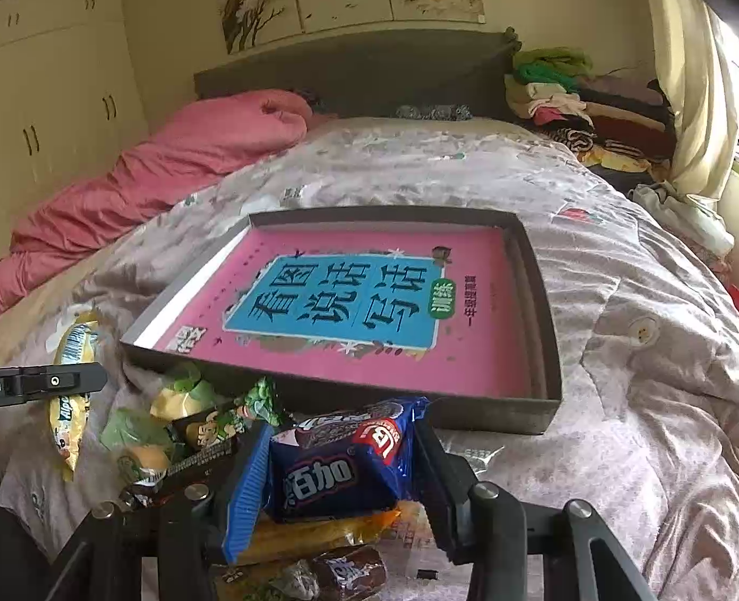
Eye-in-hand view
How far does the camera sit from the point at (566,532), in meters? Number only. 0.05
Please report the distance between the lens and the blue cookie pack. In meters, please. Number only. 0.08
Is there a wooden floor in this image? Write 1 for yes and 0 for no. 0
How far back from the point at (306,586) is the point at (322,121) along the optical axis, in meters? Number only. 1.61
I'd like to know the distance between the point at (626,367) and the dark tray @ (546,342). In meters, please. Number only. 0.09
